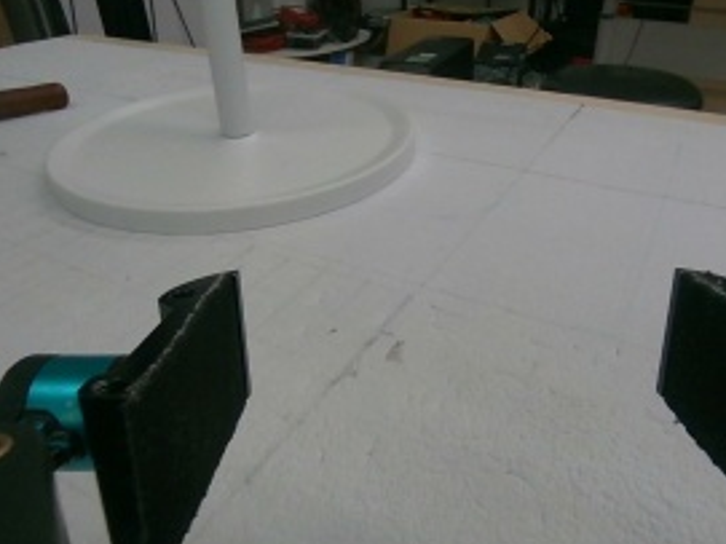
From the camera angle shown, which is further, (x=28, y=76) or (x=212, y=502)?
(x=28, y=76)

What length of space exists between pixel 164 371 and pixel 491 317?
156 millimetres

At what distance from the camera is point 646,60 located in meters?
1.89

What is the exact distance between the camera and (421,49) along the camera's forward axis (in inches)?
72.56

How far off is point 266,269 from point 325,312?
0.04 metres

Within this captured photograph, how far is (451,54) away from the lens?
177.5 cm

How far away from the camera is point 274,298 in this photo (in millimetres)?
226

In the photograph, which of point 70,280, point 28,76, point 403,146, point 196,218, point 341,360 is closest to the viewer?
point 341,360

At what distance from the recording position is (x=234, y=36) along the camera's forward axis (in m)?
0.32

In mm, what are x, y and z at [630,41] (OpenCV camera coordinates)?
(889, -764, 1890)

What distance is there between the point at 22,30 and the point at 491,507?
220.4cm

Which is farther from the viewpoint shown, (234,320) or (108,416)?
(234,320)

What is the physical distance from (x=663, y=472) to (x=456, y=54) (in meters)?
1.81

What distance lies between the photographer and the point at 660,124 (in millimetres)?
372

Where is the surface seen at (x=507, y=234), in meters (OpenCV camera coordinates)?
(0.065, -0.017, 0.259)

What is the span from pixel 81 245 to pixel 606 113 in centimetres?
33.3

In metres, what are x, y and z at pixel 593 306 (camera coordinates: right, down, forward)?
(0.086, 0.013, 0.213)

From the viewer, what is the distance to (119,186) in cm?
29.2

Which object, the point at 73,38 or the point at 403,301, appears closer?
the point at 403,301

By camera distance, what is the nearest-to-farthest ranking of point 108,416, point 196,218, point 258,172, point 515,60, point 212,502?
point 108,416
point 212,502
point 196,218
point 258,172
point 515,60

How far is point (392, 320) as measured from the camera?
8.32 inches

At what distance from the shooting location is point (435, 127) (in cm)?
38.0

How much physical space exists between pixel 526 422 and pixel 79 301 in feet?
0.57
